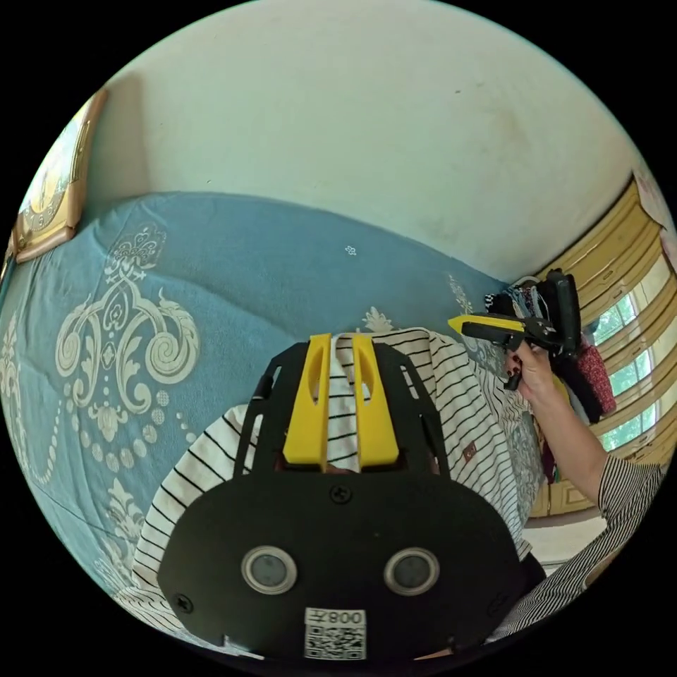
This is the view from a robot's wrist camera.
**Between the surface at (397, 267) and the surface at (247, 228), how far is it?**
31 cm

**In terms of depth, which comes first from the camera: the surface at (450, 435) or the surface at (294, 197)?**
The surface at (450, 435)

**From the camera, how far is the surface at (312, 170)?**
31 cm

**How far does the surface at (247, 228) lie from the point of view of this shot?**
28 cm

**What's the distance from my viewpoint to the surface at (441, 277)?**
50 cm

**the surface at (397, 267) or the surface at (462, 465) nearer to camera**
The surface at (462, 465)

